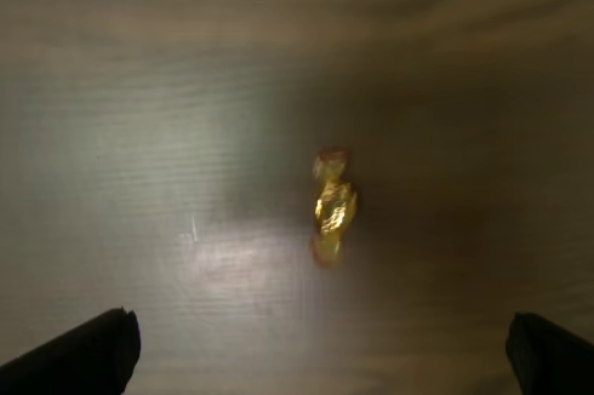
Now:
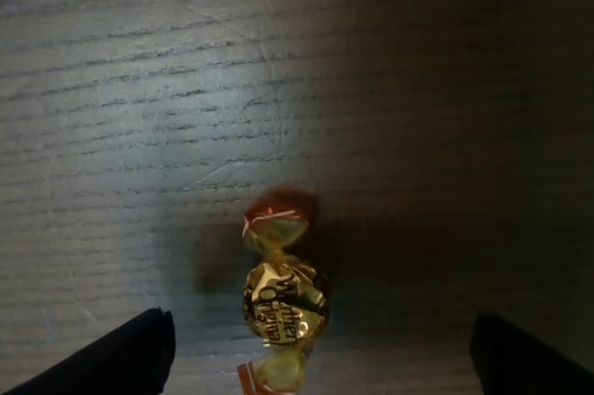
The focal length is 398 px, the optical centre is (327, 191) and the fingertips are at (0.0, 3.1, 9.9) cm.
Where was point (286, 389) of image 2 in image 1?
[331, 260]
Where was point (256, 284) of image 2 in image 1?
[321, 193]
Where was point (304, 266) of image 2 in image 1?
[345, 185]
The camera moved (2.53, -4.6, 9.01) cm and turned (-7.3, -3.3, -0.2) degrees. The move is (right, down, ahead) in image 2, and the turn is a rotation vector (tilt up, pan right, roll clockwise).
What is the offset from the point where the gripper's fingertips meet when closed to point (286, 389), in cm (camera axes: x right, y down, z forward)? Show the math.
Match in image 1: (331, 260)
Lens distortion: small
Corrected for the turn = (331, 260) rotated by (7.3, 3.3, 0.2) degrees = (354, 209)
Parallax in y = 209 - 389 = -180 px
Pixels from centre = 209 - 191 = 18 px
Depth = (focal length · move down - pixels from centre · move ahead) / parallax = (398 · (-4.6) - 18 · 9.01) / (-180) = (-1830.8 - 162.18) / (-180) = -1992.98 / (-180) = 11.1 cm
Right of the camera = (x - centre x) · depth / focal length = (286 - 327) · 11.1 / 398 = -1.1 cm
Down from the camera = (y - centre y) · depth / focal length = (389 - 191) · 11.1 / 398 = 5.5 cm
Offset = (right, down, depth) - fingertips = (-1.1, 5.5, 11.1) - (0.0, 3.1, 9.9) = (-1.1, 2.4, 1.2) cm
Between the fingers? no
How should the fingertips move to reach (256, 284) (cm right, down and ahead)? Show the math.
Match in image 1: (321, 193)
Lens distortion: small
Corrected for the turn = (321, 193) rotated by (7.3, 3.3, 0.2) degrees = (344, 142)
Parallax in y = 142 - 284 = -142 px
Pixels from centre = 142 - 191 = -49 px
Depth = (focal length · move down - pixels from centre · move ahead) / parallax = (398 · (-4.6) - (-49) · 9.01) / (-142) = (-1830.8 - (-441.49)) / (-142) = -1389.31 / (-142) = 9.8 cm
Right of the camera = (x - centre x) · depth / focal length = (256 - 327) · 9.8 / 398 = -1.7 cm
Down from the camera = (y - centre y) · depth / focal length = (284 - 191) · 9.8 / 398 = 2.3 cm
Offset = (right, down, depth) - fingertips = (-1.7, 2.3, 9.8) - (0.0, 3.1, 9.9) = (-1.7, -0.8, -0.1) cm
Between the fingers? yes
